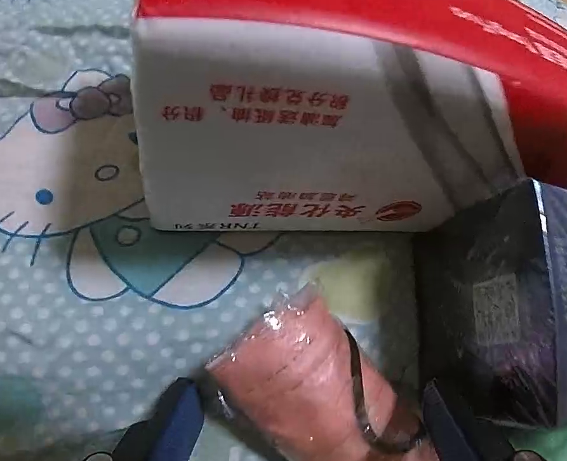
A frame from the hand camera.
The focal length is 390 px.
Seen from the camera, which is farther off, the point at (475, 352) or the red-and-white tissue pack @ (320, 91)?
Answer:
I'd go with the point at (475, 352).
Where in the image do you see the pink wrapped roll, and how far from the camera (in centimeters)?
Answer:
(320, 421), 10 cm
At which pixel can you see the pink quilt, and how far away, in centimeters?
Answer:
I don't see a pink quilt.
